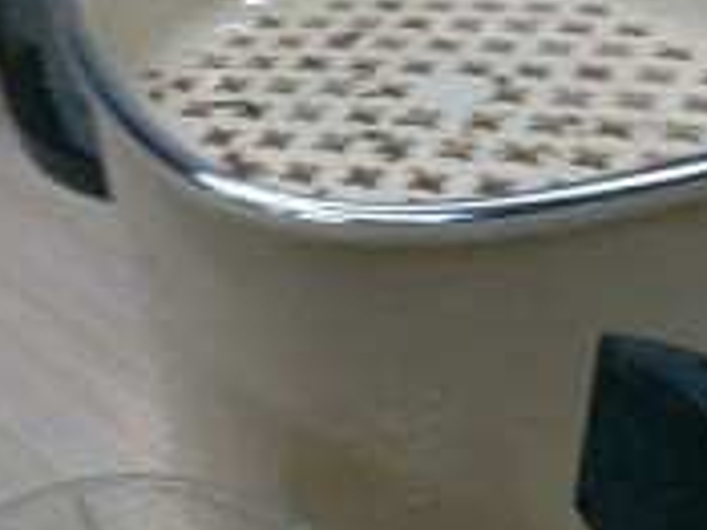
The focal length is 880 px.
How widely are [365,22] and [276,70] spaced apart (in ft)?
0.101

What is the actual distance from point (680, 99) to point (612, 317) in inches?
2.69

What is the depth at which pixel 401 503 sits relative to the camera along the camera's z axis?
0.153 meters

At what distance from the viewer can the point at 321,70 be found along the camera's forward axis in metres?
0.196

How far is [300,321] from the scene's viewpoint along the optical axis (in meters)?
0.127

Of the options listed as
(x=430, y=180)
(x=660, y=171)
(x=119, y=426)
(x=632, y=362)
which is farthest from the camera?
(x=119, y=426)

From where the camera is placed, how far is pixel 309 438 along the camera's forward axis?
0.147m

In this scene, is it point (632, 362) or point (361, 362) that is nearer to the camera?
point (632, 362)

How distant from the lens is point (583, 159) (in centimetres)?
16.6

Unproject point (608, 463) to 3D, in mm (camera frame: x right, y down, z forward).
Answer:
(26, 21, 97)

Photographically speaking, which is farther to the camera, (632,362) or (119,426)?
(119,426)

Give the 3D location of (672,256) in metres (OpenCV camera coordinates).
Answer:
(0.040, -0.001, 0.125)

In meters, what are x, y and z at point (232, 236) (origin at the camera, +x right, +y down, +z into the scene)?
(-0.017, -0.004, 0.121)

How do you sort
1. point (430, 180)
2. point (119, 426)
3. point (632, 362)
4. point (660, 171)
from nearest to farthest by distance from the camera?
point (632, 362) < point (660, 171) < point (430, 180) < point (119, 426)

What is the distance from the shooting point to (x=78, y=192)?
33.7 cm

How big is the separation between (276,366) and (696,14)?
12.7 centimetres

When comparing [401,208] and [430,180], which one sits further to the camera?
[430,180]

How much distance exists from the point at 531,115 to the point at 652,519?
0.329 feet

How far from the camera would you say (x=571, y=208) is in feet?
0.366

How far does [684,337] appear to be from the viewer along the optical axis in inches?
5.53

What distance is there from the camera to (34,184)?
0.342 metres

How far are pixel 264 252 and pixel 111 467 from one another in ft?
0.459
